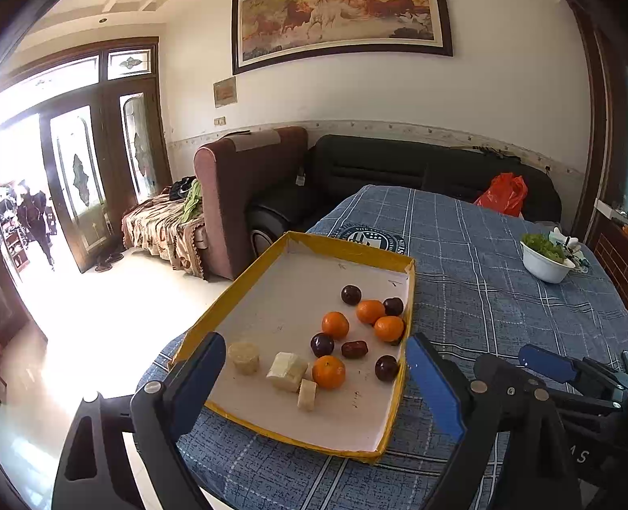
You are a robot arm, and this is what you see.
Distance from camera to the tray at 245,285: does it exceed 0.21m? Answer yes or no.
Yes

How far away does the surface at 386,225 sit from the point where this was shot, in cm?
About 56.8cm.

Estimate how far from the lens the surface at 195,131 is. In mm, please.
2365mm, roughly.

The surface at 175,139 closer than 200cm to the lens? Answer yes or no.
No

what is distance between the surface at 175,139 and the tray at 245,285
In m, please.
About 3.163m, straight-line.

